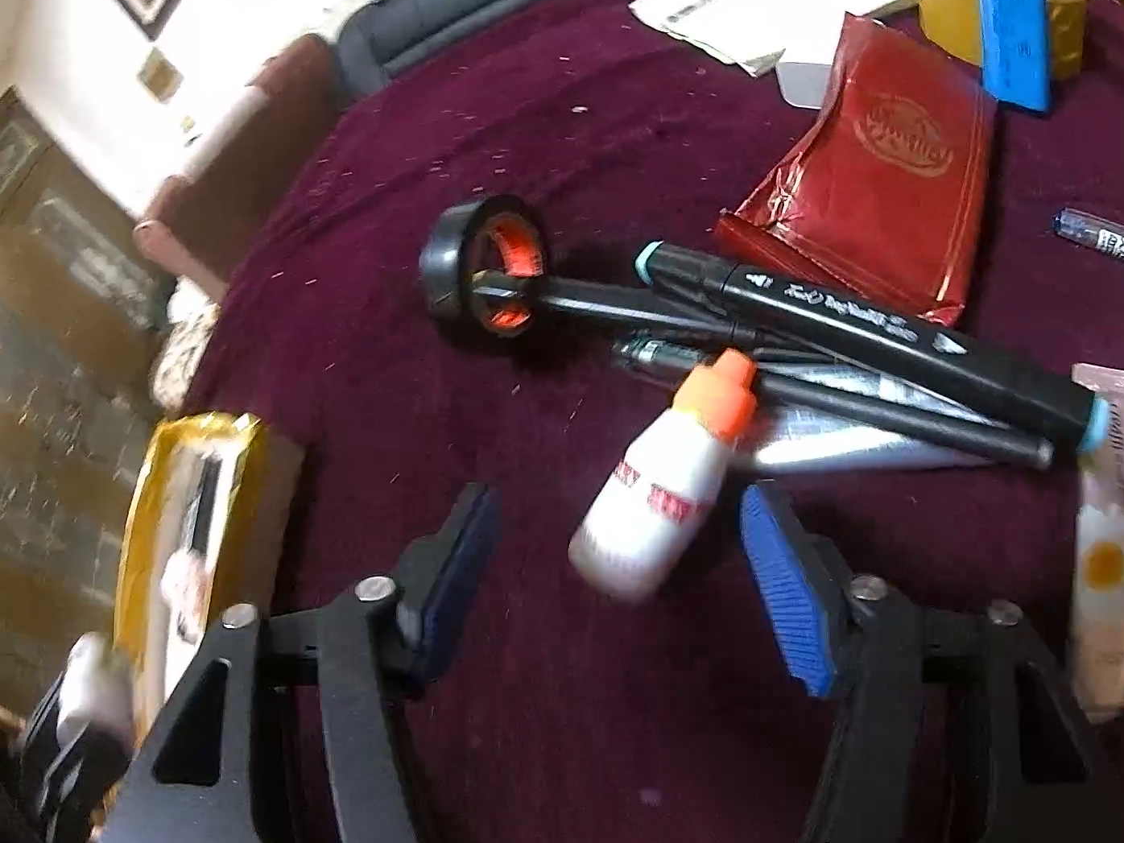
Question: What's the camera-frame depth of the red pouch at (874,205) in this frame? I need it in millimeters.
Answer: It's 129 mm away.

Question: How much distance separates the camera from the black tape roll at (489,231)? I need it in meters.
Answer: The black tape roll at (489,231) sits about 0.168 m away.

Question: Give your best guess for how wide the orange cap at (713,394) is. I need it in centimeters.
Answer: Roughly 1.9 cm.

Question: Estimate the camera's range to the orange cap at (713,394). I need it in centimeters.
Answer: Estimated at 12.3 cm.

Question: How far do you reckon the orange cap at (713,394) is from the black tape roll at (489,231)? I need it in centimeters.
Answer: 9.9 cm

